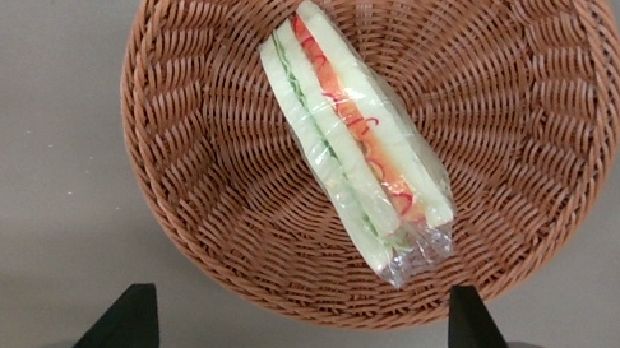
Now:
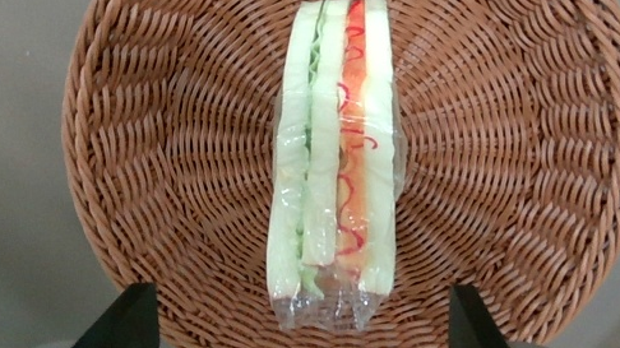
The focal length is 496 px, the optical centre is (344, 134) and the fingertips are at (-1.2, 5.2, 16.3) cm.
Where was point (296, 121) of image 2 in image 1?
[314, 142]
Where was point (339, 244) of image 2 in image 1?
[397, 209]
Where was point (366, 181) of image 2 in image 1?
[387, 153]
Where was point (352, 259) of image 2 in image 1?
[412, 213]
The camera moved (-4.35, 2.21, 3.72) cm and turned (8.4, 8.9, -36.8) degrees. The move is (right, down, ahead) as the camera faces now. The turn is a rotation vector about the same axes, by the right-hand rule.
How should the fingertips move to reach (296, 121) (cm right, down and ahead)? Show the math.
Same point in image 1: (314, 142)
Lens distortion: small
Corrected for the turn = (314, 142) rotated by (-8.4, -8.9, 36.8) degrees = (218, 167)
Disparity in x = 218 - 296 = -78 px
Pixels from centre = 218 - 344 = -126 px
Depth = (focal length * move right - pixels from centre * move ahead) / disparity = (496 * (-4.35) - (-126) * 3.72) / (-78) = (-2157.6 - (-468.72)) / (-78) = -1688.88 / (-78) = 21.7 cm
Right of the camera = (x - centre x) * depth / focal length = (296 - 344) * 21.7 / 496 = -2.1 cm
Down from the camera = (y - centre y) * depth / focal length = (121 - 134) * 21.7 / 496 = -0.6 cm
Offset = (right, down, depth) - fingertips = (-2.1, -0.6, 21.7) - (-1.2, 5.2, 16.3) = (-0.9, -5.8, 5.4) cm
If I closed now, would that point be between the fingertips? no
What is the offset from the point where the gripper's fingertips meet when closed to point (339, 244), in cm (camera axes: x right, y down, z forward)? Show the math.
Same point in image 1: (397, 209)
Lens distortion: small
Corrected for the turn = (397, 209) rotated by (-8.4, -8.9, 36.8) degrees = (244, 274)
Disparity in x = 244 - 339 = -95 px
Pixels from centre = 244 - 344 = -100 px
Depth = (focal length * move right - pixels from centre * move ahead) / disparity = (496 * (-4.35) - (-100) * 3.72) / (-95) = (-2157.6 - (-372)) / (-95) = -1785.6 / (-95) = 18.8 cm
Right of the camera = (x - centre x) * depth / focal length = (339 - 344) * 18.8 / 496 = -0.2 cm
Down from the camera = (y - centre y) * depth / focal length = (244 - 134) * 18.8 / 496 = 4.2 cm
Offset = (right, down, depth) - fingertips = (-0.2, 4.2, 18.8) - (-1.2, 5.2, 16.3) = (1.0, -1.0, 2.5) cm
If I closed now, would that point be between the fingertips? no
